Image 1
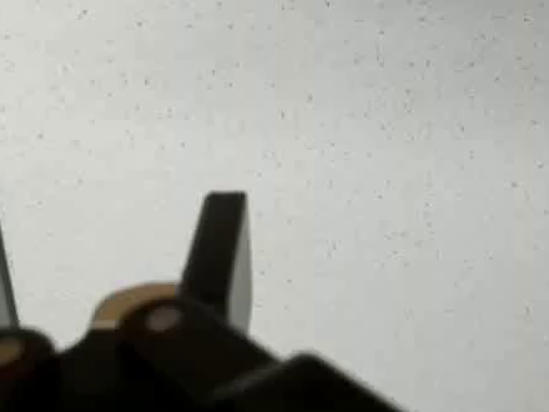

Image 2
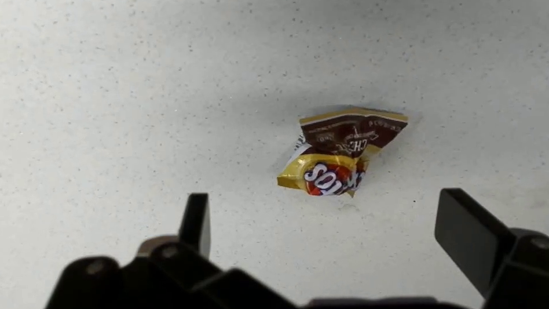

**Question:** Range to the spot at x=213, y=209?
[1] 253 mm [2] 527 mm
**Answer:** [2]

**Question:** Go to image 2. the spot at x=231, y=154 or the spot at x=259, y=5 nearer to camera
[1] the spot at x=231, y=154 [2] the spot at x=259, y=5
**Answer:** [2]

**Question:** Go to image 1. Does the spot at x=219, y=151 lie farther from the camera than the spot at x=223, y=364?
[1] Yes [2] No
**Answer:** [1]

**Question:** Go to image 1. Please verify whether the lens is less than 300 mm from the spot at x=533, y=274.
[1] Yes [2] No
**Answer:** [2]

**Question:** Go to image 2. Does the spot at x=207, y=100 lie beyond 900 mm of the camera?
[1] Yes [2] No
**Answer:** [2]

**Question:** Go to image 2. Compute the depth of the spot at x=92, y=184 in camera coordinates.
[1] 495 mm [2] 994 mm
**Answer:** [1]

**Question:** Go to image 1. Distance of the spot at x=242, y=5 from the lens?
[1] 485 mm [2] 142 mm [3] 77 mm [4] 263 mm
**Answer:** [1]

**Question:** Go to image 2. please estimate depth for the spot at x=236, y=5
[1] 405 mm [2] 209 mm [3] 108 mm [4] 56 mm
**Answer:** [1]

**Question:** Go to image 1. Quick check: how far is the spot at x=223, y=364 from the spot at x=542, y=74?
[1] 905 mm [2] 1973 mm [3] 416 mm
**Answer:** [3]

